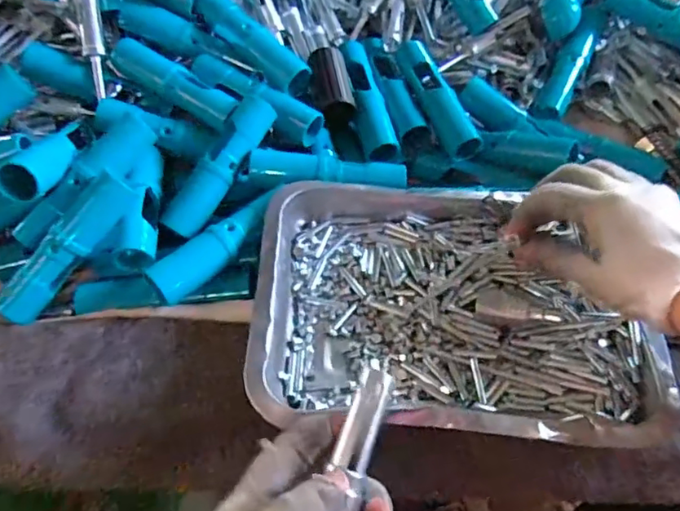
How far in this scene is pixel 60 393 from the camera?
352 millimetres

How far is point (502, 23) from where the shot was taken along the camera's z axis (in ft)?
1.787

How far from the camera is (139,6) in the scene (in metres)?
0.483

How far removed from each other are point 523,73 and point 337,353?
347 mm

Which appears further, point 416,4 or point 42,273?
point 416,4

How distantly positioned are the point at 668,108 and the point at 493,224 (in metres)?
0.270

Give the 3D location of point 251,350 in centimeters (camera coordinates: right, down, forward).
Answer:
(-5.2, 5.6, 32.9)

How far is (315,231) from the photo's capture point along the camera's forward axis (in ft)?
1.352

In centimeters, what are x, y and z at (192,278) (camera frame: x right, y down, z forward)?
(-10.3, 1.6, 39.0)

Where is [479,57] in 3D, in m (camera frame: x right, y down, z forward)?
(0.138, -0.196, 0.552)

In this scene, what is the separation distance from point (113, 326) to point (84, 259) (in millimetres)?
53

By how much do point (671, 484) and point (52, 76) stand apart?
54.0 cm

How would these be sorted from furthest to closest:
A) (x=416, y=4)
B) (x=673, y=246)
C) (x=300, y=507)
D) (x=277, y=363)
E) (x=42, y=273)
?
1. (x=416, y=4)
2. (x=42, y=273)
3. (x=277, y=363)
4. (x=673, y=246)
5. (x=300, y=507)

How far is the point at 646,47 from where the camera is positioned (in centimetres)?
54.4

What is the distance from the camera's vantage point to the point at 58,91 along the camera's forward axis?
465mm

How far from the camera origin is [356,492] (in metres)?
0.257

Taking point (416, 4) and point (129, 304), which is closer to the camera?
point (129, 304)

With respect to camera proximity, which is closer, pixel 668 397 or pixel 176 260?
pixel 668 397

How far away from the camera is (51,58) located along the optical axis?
45.7 centimetres

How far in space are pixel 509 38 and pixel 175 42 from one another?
1.036 feet

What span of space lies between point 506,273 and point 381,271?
0.086m

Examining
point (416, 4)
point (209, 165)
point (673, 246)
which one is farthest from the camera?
point (416, 4)

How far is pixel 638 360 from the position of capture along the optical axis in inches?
13.61
